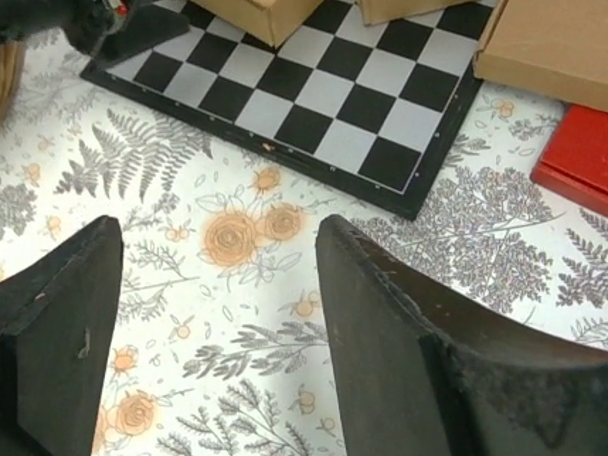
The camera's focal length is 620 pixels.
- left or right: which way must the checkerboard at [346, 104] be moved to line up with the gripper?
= left
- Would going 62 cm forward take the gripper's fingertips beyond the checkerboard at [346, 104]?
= Yes
